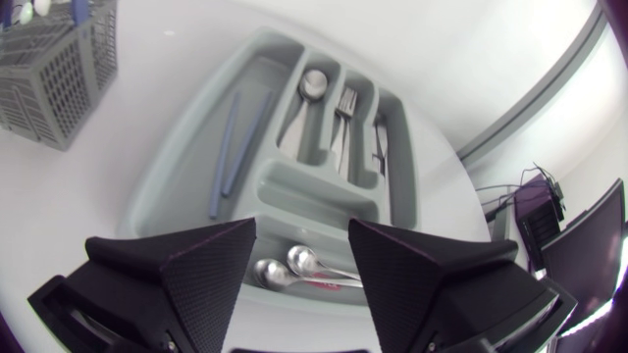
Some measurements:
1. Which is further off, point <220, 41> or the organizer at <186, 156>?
That's point <220, 41>.
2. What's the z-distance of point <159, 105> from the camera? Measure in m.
It's roughly 0.221 m from the lens.
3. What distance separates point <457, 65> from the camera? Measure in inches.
About 20.7 in from the camera.
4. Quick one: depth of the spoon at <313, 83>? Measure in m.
That's 0.334 m.
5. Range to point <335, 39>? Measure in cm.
I'd say 55.2 cm.
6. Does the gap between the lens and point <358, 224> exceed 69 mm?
yes
